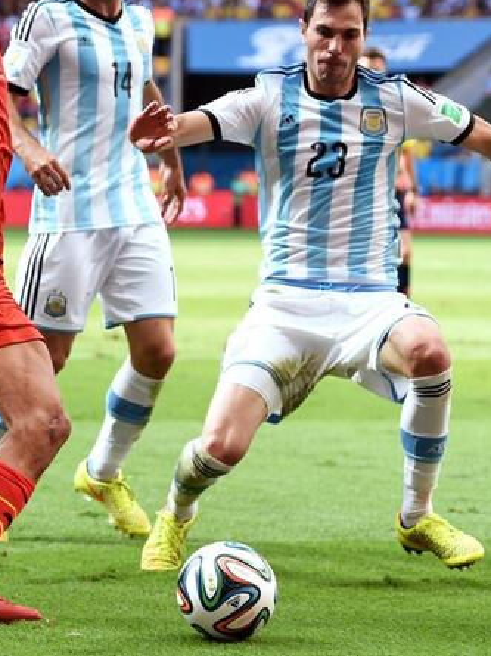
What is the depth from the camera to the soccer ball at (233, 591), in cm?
510.9
